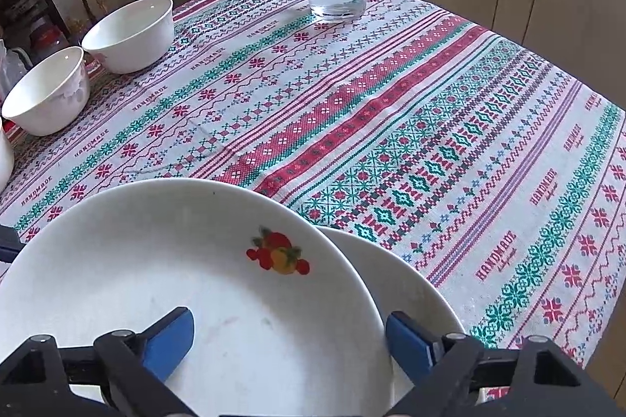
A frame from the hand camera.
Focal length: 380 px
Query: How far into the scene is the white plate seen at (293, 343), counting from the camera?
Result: 14.6 cm
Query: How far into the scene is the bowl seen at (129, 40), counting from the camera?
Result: 30.5 cm
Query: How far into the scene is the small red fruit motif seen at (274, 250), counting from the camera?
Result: 15.0 cm
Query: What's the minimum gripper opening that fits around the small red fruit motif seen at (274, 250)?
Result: 1.5 cm
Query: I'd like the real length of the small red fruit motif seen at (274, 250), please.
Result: 2.4 cm
